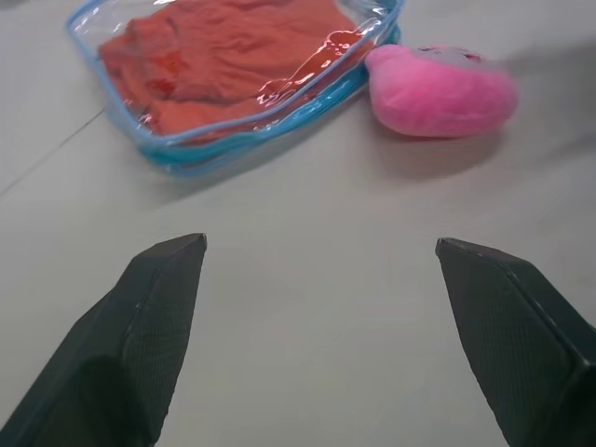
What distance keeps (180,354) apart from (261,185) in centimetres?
19.3

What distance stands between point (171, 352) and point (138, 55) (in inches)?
12.28

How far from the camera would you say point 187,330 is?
8.5cm

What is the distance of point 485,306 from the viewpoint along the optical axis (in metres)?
0.07

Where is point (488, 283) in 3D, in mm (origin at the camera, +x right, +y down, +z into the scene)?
(39, 12, 75)

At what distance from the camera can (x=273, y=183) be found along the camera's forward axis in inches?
10.29

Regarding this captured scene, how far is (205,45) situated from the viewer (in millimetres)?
309

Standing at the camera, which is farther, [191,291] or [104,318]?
[191,291]

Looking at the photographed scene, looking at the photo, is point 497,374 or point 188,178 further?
point 188,178

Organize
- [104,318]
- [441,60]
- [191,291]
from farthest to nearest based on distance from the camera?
[441,60]
[191,291]
[104,318]

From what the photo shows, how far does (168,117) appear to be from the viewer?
0.27 m

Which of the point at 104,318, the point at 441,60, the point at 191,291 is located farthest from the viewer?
the point at 441,60

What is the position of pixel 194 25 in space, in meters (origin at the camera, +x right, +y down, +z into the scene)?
(-0.092, -0.176, 0.320)

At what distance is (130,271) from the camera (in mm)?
71

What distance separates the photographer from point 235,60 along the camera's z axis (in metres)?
0.30

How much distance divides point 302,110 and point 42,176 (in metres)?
0.23

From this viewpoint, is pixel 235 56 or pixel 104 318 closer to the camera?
pixel 104 318

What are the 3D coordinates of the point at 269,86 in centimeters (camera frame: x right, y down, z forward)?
(-2.2, -10.8, 28.4)

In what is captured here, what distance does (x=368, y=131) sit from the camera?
0.889 feet

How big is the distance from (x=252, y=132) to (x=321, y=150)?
51mm

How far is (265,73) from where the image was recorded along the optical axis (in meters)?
0.29

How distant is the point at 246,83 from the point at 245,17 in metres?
0.08
